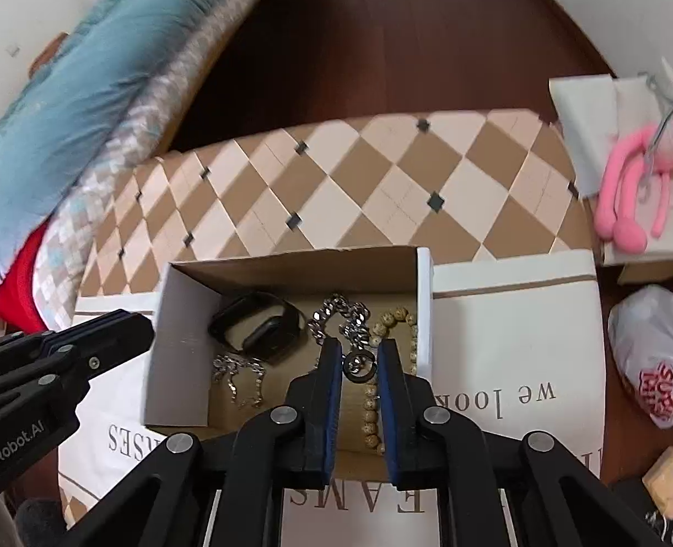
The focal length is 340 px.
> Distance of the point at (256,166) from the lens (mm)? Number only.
333
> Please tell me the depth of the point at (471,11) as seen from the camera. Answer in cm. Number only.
102.2
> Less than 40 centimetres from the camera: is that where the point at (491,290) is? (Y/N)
Y
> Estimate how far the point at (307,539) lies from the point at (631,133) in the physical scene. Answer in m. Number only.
0.803
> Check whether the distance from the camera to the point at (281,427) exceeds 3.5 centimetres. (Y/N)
Y
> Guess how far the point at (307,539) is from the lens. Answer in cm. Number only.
19.3
